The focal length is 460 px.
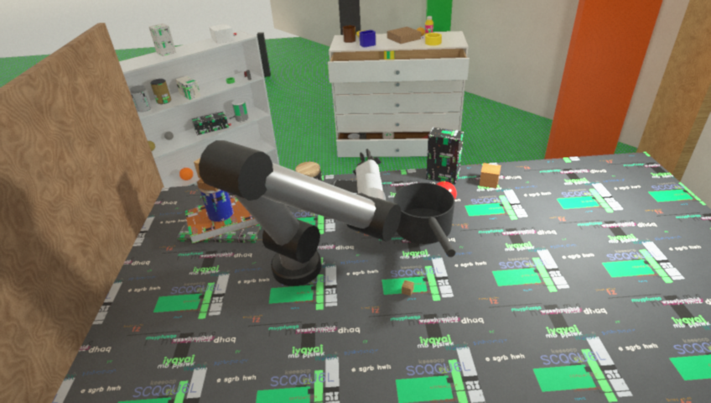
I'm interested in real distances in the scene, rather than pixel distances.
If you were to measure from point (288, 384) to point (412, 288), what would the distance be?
36.7 centimetres

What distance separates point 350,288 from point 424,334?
0.224 m

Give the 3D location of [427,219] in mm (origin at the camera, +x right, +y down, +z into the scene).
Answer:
(191, 48, 1220)

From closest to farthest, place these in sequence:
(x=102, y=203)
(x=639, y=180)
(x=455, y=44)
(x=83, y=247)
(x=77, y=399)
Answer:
(x=77, y=399)
(x=83, y=247)
(x=102, y=203)
(x=639, y=180)
(x=455, y=44)

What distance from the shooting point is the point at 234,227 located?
1.336 m

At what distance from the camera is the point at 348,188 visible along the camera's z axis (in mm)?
1502

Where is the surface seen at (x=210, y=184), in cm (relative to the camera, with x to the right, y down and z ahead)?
(-29.0, -3.4, 91.4)

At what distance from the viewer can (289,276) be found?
115.1 cm

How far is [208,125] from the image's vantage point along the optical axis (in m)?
2.506

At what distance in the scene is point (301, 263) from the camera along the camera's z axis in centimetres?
116.4

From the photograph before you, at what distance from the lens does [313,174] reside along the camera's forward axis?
1382 millimetres

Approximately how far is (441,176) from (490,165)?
0.158 meters

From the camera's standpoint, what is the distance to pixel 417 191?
1367mm

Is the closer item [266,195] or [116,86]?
[266,195]

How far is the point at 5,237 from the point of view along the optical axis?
84.9 cm

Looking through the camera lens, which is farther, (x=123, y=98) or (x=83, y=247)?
(x=123, y=98)

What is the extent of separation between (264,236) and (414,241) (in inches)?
16.39
